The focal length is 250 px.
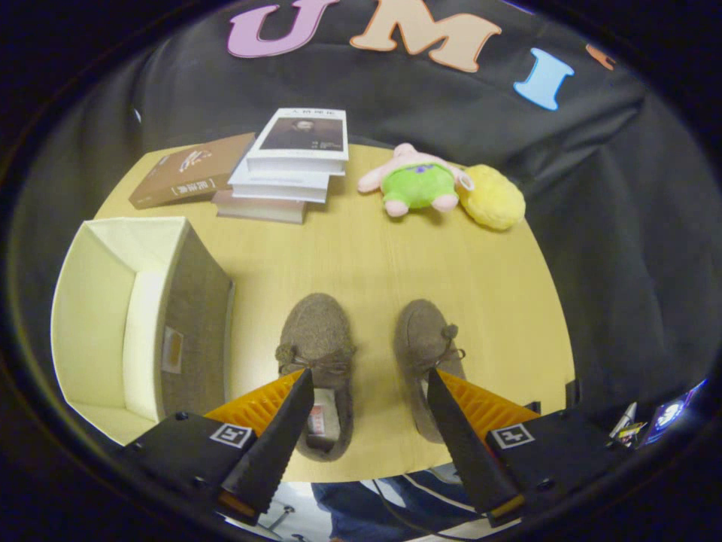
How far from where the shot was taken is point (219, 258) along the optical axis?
0.350 meters

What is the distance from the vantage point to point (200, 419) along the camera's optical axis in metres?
0.065

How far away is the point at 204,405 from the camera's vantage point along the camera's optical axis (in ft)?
0.595

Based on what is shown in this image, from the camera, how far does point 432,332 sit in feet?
0.923

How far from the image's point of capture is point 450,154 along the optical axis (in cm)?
67.5

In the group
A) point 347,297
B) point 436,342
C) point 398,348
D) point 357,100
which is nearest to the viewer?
point 436,342

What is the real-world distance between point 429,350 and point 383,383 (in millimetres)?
94

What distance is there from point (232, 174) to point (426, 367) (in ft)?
1.437

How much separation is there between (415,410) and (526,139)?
0.887 m

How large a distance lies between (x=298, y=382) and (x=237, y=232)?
34.7 centimetres

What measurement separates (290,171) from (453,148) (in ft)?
1.823

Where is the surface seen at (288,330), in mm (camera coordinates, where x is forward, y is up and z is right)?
(269, -78, -85)

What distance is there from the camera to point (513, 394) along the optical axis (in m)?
0.313

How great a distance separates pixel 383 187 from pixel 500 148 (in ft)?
1.698

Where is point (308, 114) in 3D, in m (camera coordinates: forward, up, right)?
(0.449, 0.411, -0.129)

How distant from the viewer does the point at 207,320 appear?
235 mm

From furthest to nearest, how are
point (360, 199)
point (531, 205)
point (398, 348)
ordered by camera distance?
point (531, 205) → point (360, 199) → point (398, 348)

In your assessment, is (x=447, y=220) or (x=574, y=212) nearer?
(x=447, y=220)

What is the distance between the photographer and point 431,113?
55.6 cm

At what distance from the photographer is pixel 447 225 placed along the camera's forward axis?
479 millimetres

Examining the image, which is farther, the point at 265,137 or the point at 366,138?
the point at 366,138

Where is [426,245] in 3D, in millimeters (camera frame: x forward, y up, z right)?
(439, 54, 119)

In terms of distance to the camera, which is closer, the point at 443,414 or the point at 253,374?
the point at 443,414
